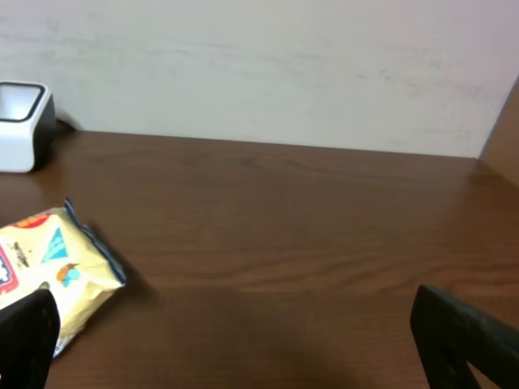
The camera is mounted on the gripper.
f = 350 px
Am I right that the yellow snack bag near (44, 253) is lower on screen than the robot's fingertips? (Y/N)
N.
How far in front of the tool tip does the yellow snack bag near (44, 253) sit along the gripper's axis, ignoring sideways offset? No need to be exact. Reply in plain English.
The approach-axis offset between the TCP and the yellow snack bag is 15 cm.
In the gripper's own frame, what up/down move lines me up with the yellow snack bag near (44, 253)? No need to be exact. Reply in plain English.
The TCP, moving up or down in gripper coordinates to center on the yellow snack bag near (44, 253), needs to go 8 cm down.
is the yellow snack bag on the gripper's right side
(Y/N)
N
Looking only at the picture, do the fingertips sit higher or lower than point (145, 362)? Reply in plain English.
The fingertips are higher in the picture.
